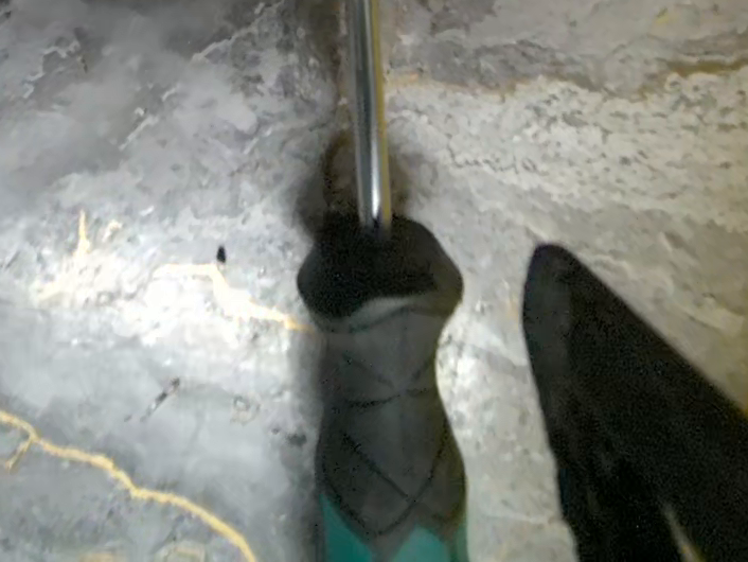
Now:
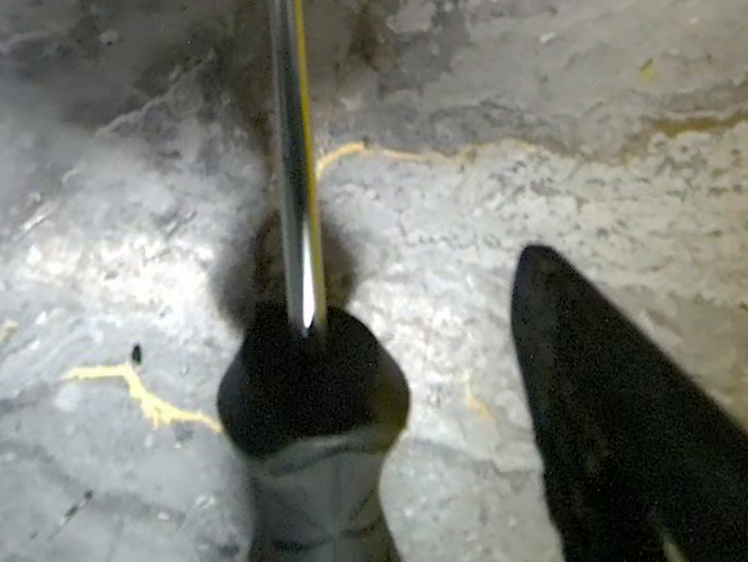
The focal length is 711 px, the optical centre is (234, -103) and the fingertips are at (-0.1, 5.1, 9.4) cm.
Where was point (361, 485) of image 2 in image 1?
[423, 352]
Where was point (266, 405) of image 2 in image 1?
[342, 273]
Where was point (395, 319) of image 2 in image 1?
[445, 232]
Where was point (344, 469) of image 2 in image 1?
[410, 330]
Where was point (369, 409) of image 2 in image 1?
[431, 277]
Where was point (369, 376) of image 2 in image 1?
[430, 257]
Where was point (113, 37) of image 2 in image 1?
out of view
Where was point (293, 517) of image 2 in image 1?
[365, 377]
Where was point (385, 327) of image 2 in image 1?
[438, 235]
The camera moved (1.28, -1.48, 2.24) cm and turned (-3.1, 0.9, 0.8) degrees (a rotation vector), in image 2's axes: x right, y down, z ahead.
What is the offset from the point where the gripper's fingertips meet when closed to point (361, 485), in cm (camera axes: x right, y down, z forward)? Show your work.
Match in image 1: (423, 352)
Lens distortion: small
With the camera's turn undone = (423, 352) rotated by (3.1, -0.9, -0.8) degrees = (411, 295)
Parallax in y = 295 - 485 = -190 px
Pixels from centre = 295 - (-103) = 398 px
Depth = (focal length × move down - pixels from centre × move ahead) / parallax = (711 × (-1.48) - 398 × 2.24) / (-190) = (-1052.28 - 891.52) / (-190) = -1943.8 / (-190) = 10.2 cm
Right of the camera ≈ 1.8 cm
Down from the camera ≈ 7.9 cm
Offset = (right, down, depth) - fingertips = (1.8, 7.9, 10.2) - (-0.1, 5.1, 9.4) = (1.9, 2.8, 0.8) cm
Would closing now pinch that exact spot? no
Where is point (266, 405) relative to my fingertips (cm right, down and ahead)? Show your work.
Match in image 1: (342, 273)
Lens distortion: small
With the camera's turn undone = (342, 273) rotated by (3.1, -0.9, -0.8) degrees = (333, 223)
Parallax in y = 223 - 405 = -182 px
Pixels from centre = 223 - (-103) = 326 px
Depth = (focal length × move down - pixels from centre × move ahead) / parallax = (711 × (-1.48) - 326 × 2.24) / (-182) = (-1052.28 - 730.24) / (-182) = -1782.52 / (-182) = 9.8 cm
Right of the camera ≈ 0.4 cm
Down from the camera ≈ 6.5 cm
Offset = (right, down, depth) - fingertips = (0.4, 6.5, 9.8) - (-0.1, 5.1, 9.4) = (0.5, 1.4, 0.4) cm
Would closing now pinch that exact spot? maybe
